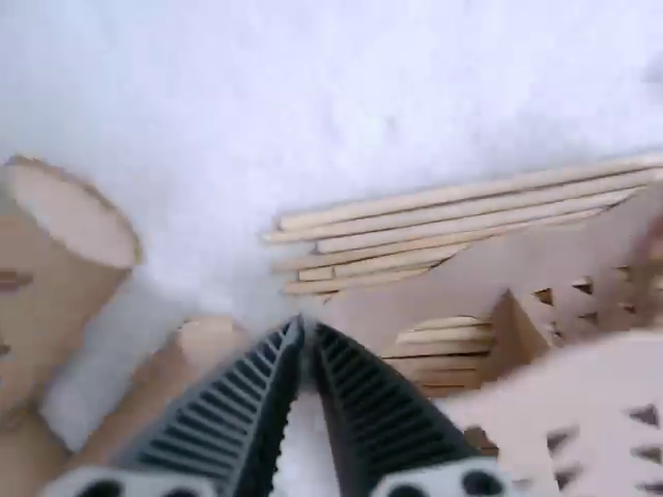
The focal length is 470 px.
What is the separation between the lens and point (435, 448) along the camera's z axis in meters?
0.083

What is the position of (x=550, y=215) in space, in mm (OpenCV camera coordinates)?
(85, -14, 182)

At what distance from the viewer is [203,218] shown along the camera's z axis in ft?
0.608

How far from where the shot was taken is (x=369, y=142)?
174 mm

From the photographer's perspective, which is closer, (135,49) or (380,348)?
(135,49)

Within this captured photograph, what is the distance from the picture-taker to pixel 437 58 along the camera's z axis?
6.41 inches

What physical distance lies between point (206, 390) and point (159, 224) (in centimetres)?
10.7

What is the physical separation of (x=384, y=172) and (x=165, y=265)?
0.318 feet

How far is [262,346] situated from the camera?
116 millimetres

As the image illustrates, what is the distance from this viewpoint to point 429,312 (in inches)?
7.64

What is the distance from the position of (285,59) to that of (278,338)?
0.099 metres

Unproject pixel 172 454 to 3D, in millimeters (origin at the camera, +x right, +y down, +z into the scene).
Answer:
(-28, 35, 82)

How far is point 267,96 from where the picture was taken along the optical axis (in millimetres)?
168

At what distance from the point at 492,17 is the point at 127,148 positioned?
0.137 m

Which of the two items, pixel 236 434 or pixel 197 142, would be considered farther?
pixel 197 142

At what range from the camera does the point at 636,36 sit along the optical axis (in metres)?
0.160

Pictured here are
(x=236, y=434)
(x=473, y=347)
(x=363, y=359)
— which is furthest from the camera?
(x=473, y=347)

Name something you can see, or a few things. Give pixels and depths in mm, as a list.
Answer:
- cup [62,249]: 142 mm
- basket [539,270]: 185 mm
